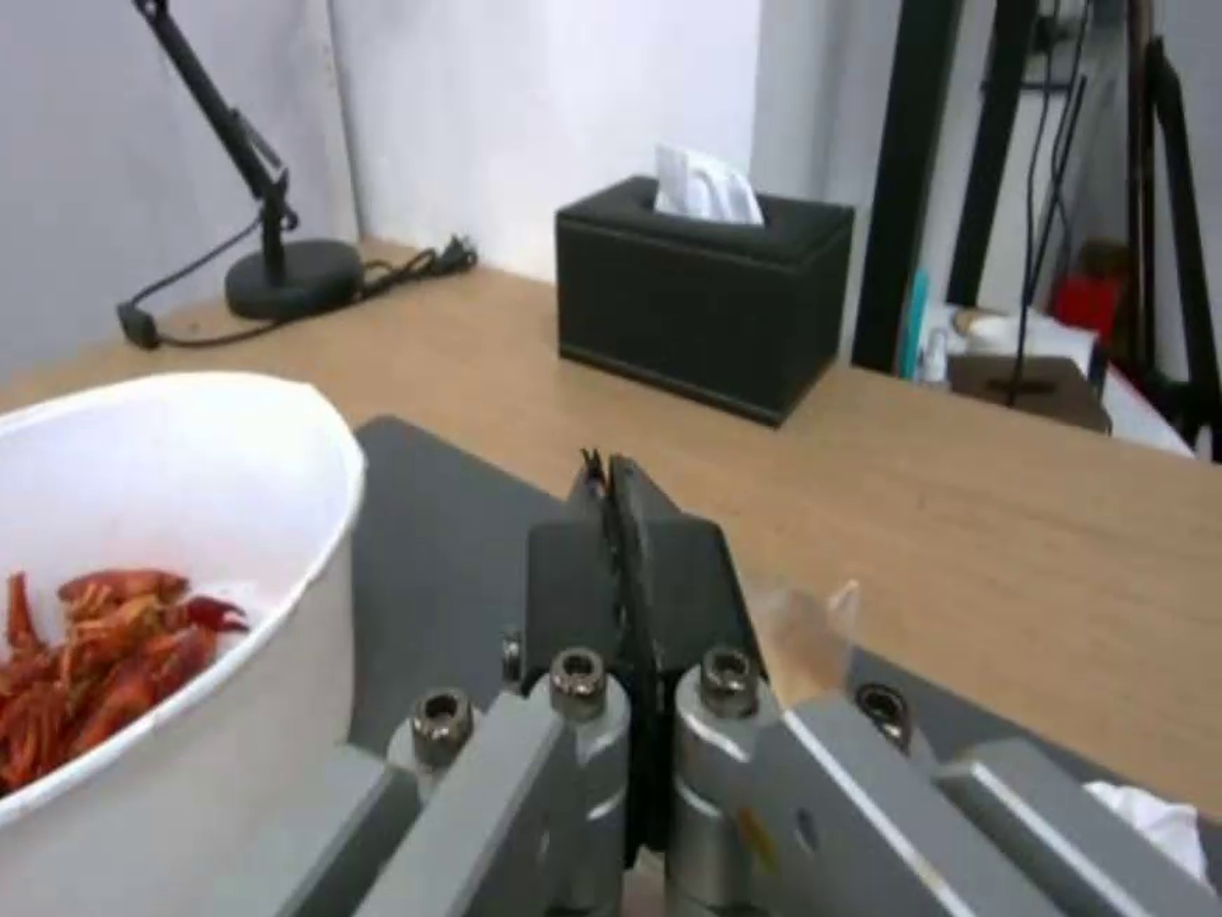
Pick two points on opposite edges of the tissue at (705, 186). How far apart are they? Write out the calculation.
Physical size ≈ 7.7 cm
Edges: (657, 177), (754, 195)
Size in pixels = √((754 − 657)² + (195 − 177)²) = 99 px
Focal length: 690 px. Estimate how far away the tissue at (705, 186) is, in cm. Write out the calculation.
Distance from the camera = focal length × physical size / size in pixels = 690 × 7.7 / 99 = 53.7 cm
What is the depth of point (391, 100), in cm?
80.2
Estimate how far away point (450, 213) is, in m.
0.806
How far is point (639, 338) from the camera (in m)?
0.535
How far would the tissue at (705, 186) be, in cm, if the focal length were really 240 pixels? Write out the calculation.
Distance from the camera = focal length × physical size / size in pixels = 240 × 7.7 / 99 = 18.7 cm
